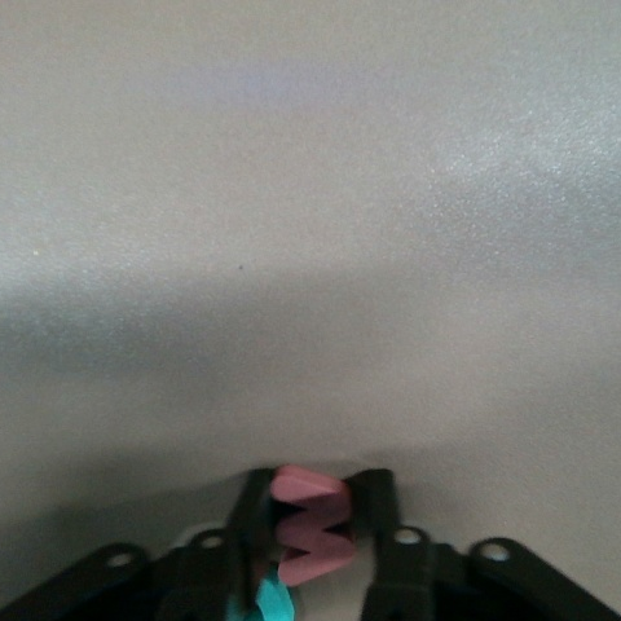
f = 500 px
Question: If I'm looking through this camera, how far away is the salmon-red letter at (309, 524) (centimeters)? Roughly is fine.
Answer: 15

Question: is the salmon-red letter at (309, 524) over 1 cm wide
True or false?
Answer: true

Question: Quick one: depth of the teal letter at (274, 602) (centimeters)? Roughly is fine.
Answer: 15

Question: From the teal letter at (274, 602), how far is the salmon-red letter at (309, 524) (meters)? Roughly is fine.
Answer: 0.03

